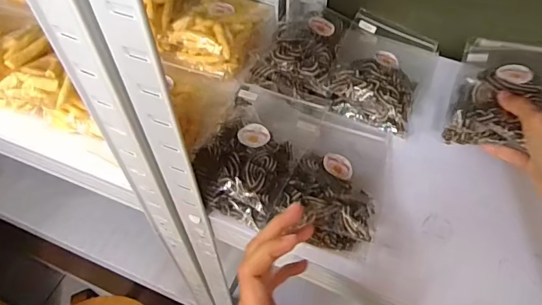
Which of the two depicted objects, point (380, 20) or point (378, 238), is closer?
point (378, 238)

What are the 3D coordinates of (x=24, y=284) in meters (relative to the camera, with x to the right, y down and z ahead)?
(-0.736, 0.395, 1.293)

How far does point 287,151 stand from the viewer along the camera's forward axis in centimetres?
39.8

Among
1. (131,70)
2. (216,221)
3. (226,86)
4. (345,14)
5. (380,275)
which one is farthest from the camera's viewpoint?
(345,14)

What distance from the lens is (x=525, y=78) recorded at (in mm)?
399

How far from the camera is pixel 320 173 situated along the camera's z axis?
0.384 metres

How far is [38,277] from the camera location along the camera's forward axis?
1325 millimetres

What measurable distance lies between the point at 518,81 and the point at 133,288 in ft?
3.672

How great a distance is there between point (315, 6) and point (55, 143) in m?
0.388

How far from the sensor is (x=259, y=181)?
366mm

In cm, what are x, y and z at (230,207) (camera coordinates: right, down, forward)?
(-3.6, 4.9, 38.2)

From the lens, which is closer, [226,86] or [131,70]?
[131,70]

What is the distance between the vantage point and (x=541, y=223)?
0.386m

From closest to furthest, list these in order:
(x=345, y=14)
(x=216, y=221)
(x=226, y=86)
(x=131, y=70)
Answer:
(x=131, y=70), (x=216, y=221), (x=226, y=86), (x=345, y=14)

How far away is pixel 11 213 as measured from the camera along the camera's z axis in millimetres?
956

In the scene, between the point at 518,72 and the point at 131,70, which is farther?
the point at 518,72

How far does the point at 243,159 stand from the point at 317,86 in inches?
5.03

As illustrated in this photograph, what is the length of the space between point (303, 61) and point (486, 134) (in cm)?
19.0

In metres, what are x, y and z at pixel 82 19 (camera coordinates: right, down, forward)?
(-0.102, -0.072, 0.234)

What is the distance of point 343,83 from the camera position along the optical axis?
437 millimetres

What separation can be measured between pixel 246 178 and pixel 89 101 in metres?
0.136

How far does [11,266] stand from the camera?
1.238m

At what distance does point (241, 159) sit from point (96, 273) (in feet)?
3.293
